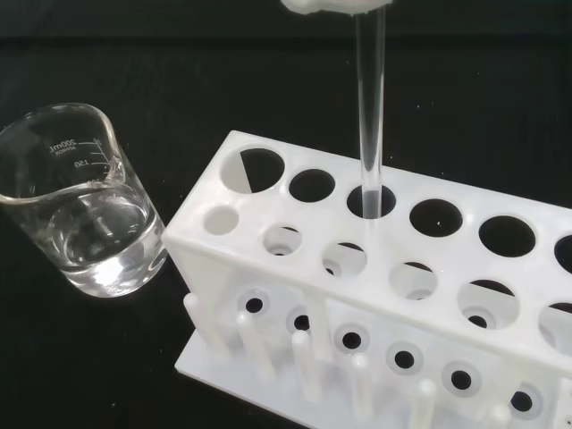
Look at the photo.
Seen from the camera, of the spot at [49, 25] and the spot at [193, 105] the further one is the spot at [49, 25].
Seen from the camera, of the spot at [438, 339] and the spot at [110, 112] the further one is the spot at [110, 112].
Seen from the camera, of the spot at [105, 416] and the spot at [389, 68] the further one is the spot at [389, 68].
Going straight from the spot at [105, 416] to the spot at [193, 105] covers 23.8 cm.
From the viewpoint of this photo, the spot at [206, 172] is 26.4 cm away.
